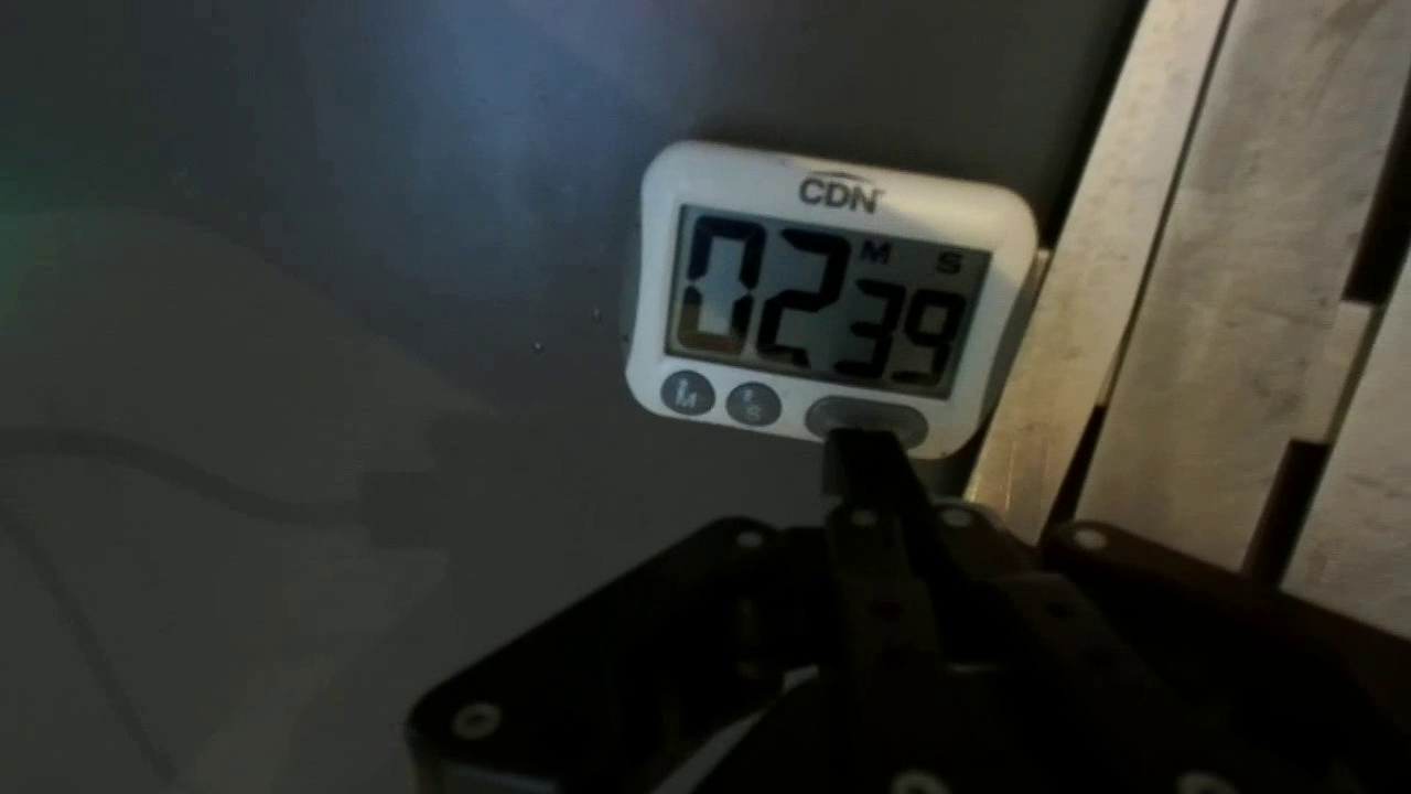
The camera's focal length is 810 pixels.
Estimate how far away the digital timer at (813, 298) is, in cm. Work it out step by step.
True size: about 7.7 cm
Opposite edges: (639, 271), (1003, 329)
Size in the image = sqrt((1003 - 639)^2 + (329 - 271)^2) = 369 px
Depth = focal length * true size / size in the image = 810 * 7.7 / 369 = 16.9 cm
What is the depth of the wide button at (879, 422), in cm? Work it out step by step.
True size: about 2.7 cm
Opposite edges: (806, 413), (927, 429)
Size in the image = sqrt((927 - 806)^2 + (429 - 413)^2) = 122 px
Depth = focal length * true size / size in the image = 810 * 2.7 / 122 = 17.9 cm
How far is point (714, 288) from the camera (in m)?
0.170
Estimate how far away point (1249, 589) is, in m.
0.109
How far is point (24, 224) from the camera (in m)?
0.212
